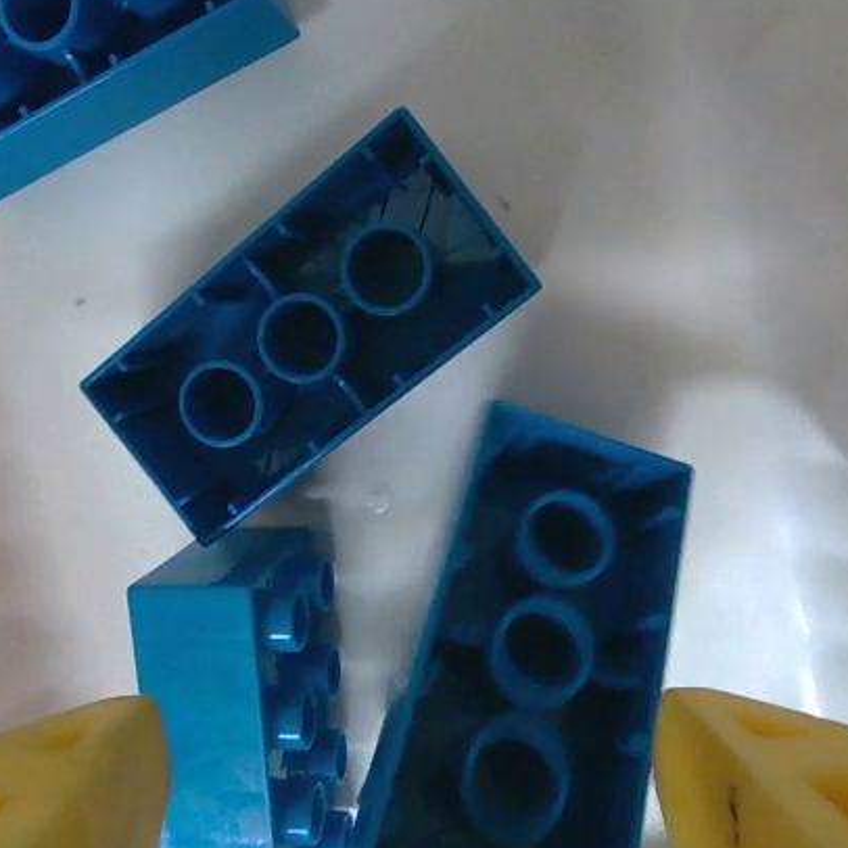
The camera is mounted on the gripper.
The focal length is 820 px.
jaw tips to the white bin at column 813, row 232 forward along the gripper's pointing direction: 5.6 cm
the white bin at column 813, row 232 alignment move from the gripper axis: Right: 6.3 cm and up: 4.5 cm
